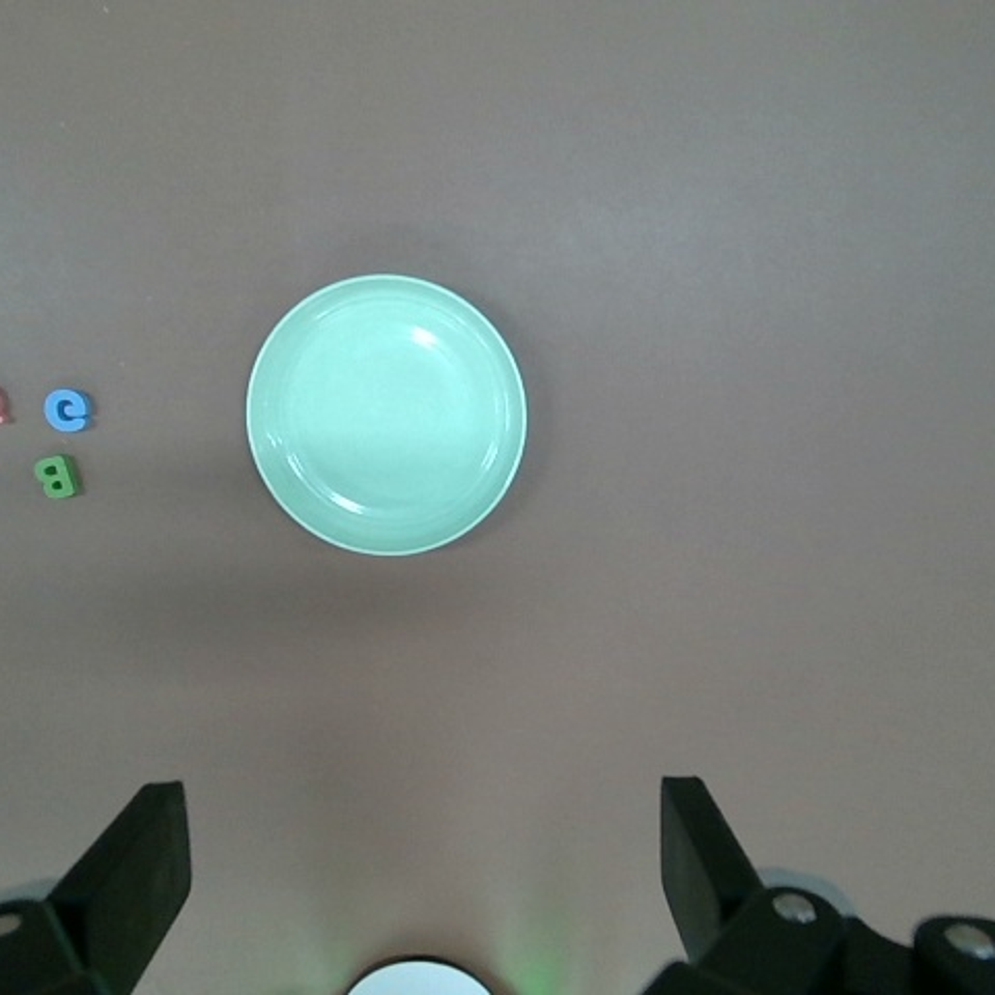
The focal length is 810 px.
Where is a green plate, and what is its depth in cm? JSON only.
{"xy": [386, 409], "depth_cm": 58.7}
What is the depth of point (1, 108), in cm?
55.3
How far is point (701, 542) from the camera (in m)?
0.604
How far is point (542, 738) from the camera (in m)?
0.638
